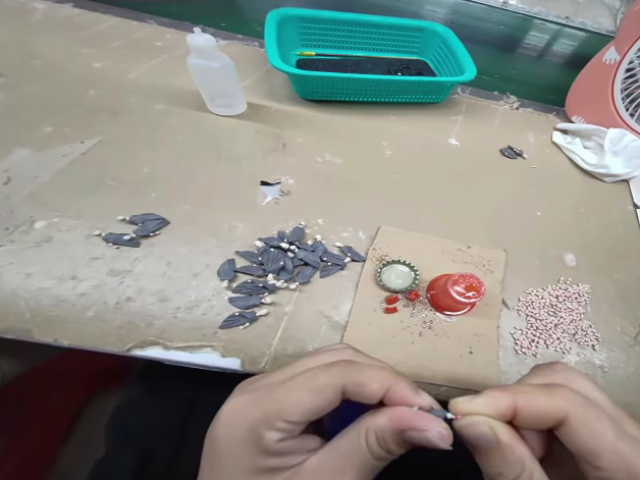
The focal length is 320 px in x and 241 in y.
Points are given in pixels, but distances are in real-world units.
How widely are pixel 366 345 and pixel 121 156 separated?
11.03 inches

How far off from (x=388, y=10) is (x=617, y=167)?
1.650 ft

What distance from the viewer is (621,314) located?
21.9 centimetres

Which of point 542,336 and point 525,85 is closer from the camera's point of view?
point 542,336

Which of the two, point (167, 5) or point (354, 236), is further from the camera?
point (167, 5)

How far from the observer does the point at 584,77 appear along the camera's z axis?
0.277 m

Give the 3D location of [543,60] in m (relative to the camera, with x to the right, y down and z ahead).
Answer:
(0.353, -0.383, 0.409)

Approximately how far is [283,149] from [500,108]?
278mm

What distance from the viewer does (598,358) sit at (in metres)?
0.206

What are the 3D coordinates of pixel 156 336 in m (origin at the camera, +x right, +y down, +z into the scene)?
(-0.092, 0.074, 0.236)

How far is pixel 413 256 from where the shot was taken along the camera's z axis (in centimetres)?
24.6

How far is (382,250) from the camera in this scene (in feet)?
0.824

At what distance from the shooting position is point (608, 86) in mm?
263

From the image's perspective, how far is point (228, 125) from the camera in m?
0.327

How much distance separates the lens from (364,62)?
13.97 inches

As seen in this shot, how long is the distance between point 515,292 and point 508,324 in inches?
1.30

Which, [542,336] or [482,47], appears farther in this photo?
[482,47]

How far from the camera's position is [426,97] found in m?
0.328

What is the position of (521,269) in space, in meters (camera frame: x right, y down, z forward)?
(0.165, 0.034, 0.242)

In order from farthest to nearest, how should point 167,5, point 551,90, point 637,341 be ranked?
point 167,5, point 551,90, point 637,341

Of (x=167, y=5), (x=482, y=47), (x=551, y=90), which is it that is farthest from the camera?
(x=167, y=5)

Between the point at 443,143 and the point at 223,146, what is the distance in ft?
0.708

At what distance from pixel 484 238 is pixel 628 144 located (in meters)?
0.221
